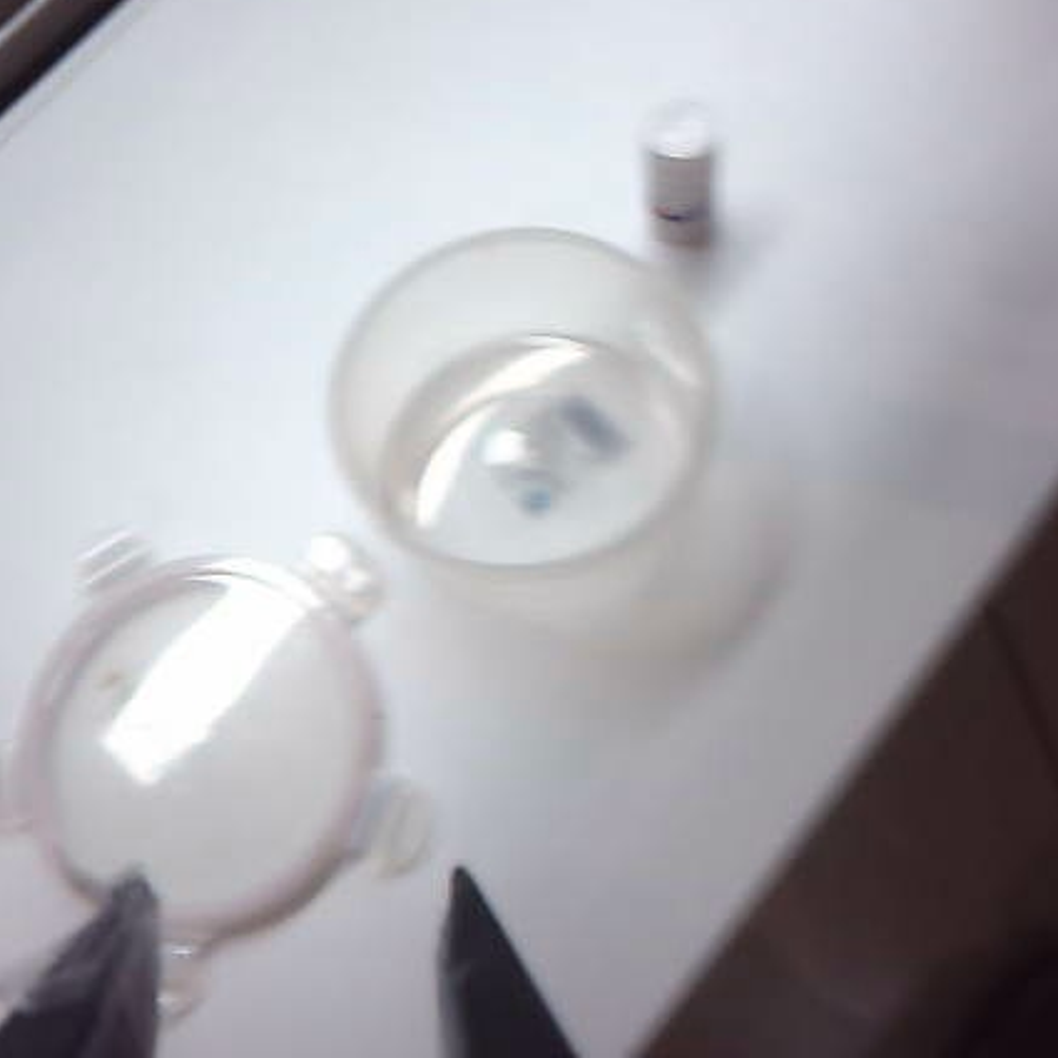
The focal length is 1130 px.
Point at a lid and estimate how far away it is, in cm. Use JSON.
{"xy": [200, 740], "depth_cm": 48.9}
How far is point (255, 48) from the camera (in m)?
0.65
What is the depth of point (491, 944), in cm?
8.5
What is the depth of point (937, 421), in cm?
48.8
